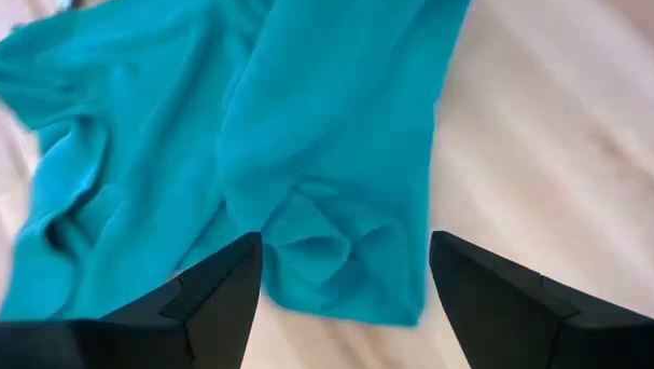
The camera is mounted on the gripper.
- Estimate how far from the lens the towel located at (321,253) is.
- about 25.3cm
- Estimate how far from the lens point (116,222) is.
- about 28.6cm
- Estimate how far from the lens point (26,312) is.
- about 28.9cm
- Estimate how far from the lens point (421,127) is.
- about 25.8cm
- Estimate how far from the lens point (434,340) is.
- about 23.5cm
- Estimate how far from the lens point (151,247) is.
- about 28.0cm
- How far from the camera would you say point (383,96) is?
- about 26.6cm
